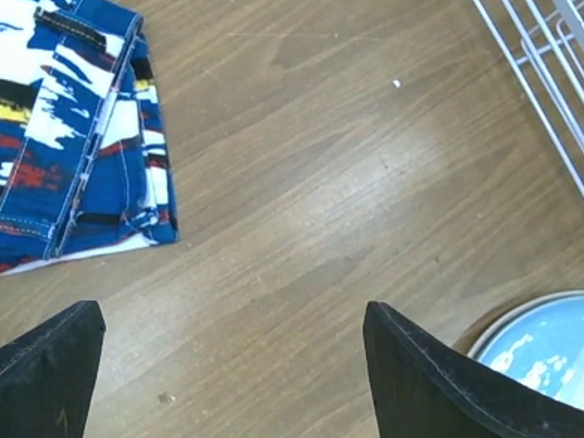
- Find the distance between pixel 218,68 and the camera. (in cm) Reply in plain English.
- From the viewpoint of this photo, pixel 218,68 is 42.7 centimetres away.
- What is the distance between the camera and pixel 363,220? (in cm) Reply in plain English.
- Pixel 363,220 lies at roughly 42.1 centimetres from the camera.
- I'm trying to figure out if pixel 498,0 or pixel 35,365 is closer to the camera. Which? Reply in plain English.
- In this photo, of pixel 498,0 and pixel 35,365, the one closer to the camera is pixel 35,365.
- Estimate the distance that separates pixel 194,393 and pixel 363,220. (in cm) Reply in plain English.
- In the real scene, pixel 194,393 and pixel 363,220 are separated by 16.8 centimetres, point to point.
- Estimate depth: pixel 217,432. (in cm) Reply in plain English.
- In this image, the depth of pixel 217,432 is roughly 38.6 centimetres.
